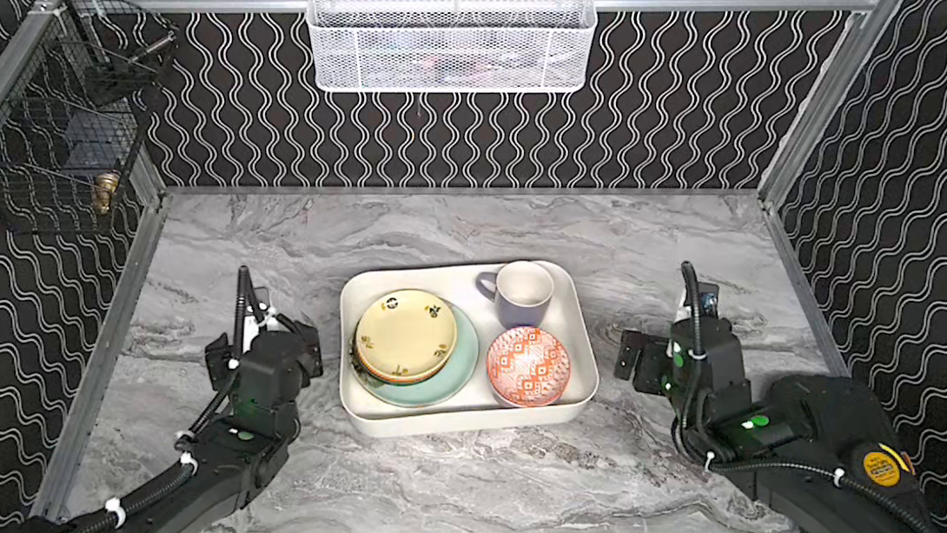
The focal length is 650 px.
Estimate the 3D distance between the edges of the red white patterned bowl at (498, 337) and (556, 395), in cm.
11.7
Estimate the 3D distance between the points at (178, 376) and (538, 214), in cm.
67.1
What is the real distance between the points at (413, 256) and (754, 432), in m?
0.646
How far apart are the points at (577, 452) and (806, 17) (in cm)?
74.0
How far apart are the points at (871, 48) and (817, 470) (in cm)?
75.7
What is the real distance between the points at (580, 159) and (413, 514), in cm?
70.8
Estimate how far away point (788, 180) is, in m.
1.208
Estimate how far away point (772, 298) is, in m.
1.075
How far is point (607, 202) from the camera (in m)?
1.219
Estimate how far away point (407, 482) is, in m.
0.888
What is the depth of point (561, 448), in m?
0.917
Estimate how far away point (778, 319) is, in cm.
105.0
